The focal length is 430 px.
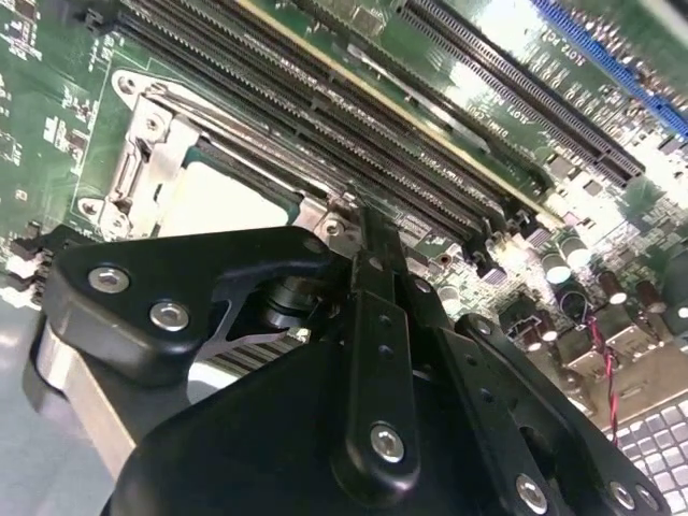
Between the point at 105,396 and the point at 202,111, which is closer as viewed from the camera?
the point at 105,396

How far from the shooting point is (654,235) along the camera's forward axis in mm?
153

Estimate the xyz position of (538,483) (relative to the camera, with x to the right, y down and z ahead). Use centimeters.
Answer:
(3.1, 3.6, 6.7)

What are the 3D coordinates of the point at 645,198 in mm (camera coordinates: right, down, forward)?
(104, -20, 145)

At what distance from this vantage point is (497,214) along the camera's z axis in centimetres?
14.7

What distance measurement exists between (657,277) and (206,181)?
17.4cm

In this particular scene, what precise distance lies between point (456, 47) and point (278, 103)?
55 millimetres

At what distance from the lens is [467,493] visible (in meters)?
0.068

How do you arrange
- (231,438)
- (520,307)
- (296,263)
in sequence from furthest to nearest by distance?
1. (520,307)
2. (296,263)
3. (231,438)

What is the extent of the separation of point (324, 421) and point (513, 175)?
3.98 inches

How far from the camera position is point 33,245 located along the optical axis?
0.535 feet

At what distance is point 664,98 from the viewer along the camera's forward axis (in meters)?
0.116

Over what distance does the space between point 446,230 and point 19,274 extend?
0.552ft

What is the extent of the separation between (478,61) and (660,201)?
0.085 metres

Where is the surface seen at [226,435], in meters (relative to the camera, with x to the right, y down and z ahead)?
(-0.016, 0.026, 0.060)

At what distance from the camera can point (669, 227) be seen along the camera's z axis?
0.150 m

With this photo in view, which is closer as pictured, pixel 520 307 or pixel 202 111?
pixel 202 111

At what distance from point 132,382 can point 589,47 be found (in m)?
0.132

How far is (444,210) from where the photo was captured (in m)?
0.154

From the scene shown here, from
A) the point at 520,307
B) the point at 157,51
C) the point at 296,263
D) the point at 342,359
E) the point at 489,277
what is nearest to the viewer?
the point at 342,359

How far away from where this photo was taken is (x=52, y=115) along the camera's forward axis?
5.74 inches

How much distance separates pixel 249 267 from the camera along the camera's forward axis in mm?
93

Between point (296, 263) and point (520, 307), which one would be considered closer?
point (296, 263)
